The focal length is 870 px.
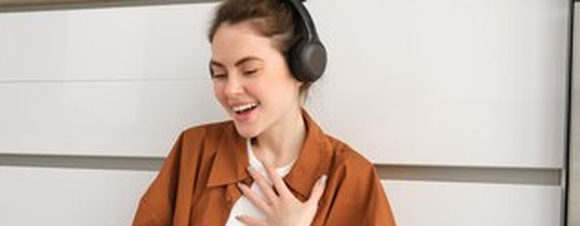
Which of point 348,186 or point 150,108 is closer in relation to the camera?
point 348,186

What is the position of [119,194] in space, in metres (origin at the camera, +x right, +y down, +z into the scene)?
(-0.30, 0.14, 1.56)

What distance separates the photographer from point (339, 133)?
1406 mm

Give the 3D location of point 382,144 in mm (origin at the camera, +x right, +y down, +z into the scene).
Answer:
(148, 51, 1373)

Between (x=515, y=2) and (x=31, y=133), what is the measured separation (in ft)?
2.97

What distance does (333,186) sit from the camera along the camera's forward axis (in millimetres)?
1198

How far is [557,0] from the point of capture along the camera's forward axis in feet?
4.18

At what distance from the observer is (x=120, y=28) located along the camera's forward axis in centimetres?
156

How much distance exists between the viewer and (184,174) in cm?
127

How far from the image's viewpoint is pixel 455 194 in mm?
1326

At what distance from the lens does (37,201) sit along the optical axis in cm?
163

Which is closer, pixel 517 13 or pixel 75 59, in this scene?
pixel 517 13

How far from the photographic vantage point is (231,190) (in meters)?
1.23

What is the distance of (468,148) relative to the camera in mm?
1314

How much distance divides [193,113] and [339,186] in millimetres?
389

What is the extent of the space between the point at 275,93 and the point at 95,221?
56 cm

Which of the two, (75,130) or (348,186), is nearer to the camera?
(348,186)

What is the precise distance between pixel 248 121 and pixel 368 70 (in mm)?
288

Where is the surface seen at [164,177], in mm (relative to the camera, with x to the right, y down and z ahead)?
(-185, 96, 1295)

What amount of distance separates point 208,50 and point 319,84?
0.71ft

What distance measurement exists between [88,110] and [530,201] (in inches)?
31.2
